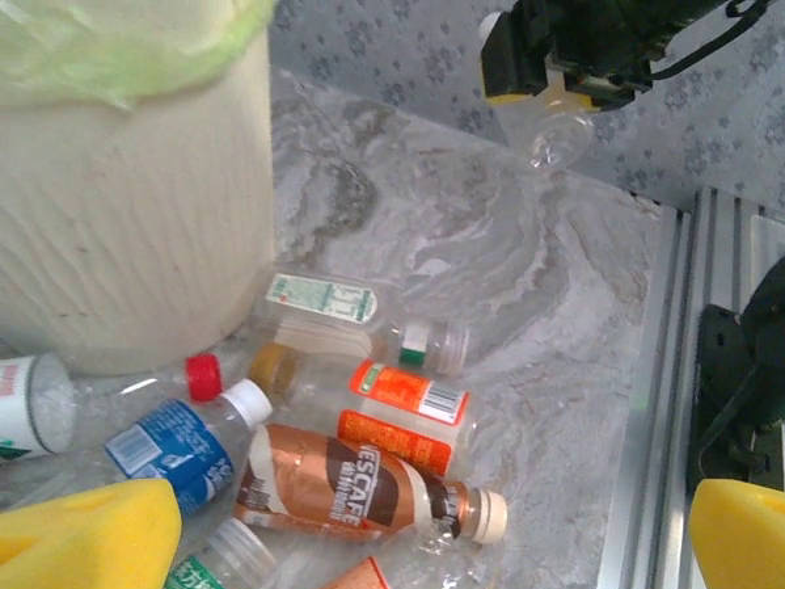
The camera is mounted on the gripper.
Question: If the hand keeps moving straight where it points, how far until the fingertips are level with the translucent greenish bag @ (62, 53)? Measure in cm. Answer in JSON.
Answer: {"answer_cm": 13.9}

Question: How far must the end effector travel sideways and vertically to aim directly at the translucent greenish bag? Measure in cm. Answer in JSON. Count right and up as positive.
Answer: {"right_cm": -13.6, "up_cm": 7.8}

